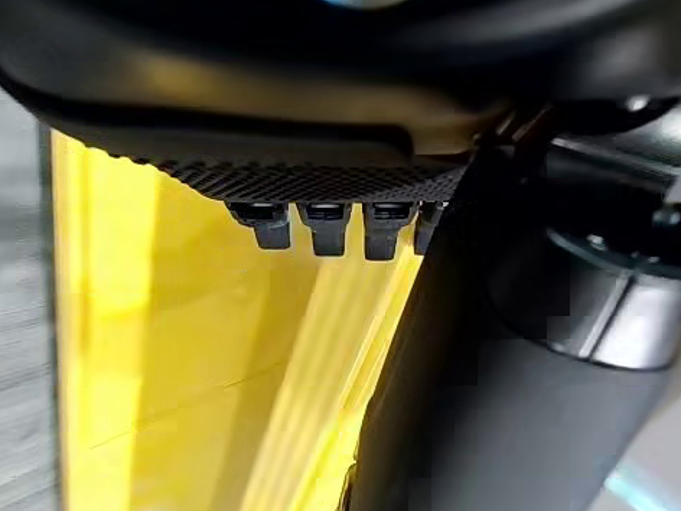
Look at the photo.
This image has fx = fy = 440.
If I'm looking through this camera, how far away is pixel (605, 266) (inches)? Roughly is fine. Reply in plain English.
Pixel (605, 266) sits 2 inches from the camera.
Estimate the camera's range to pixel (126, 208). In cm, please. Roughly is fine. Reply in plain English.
The z-distance from the camera to pixel (126, 208) is 53 centimetres.
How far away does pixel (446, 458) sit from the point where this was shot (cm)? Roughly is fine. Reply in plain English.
Pixel (446, 458) appears at a camera distance of 6 centimetres.
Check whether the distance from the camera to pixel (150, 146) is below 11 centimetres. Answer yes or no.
Yes
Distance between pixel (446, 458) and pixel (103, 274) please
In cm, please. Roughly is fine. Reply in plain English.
The Euclidean distance from pixel (446, 458) to pixel (103, 274) measures 58 centimetres.
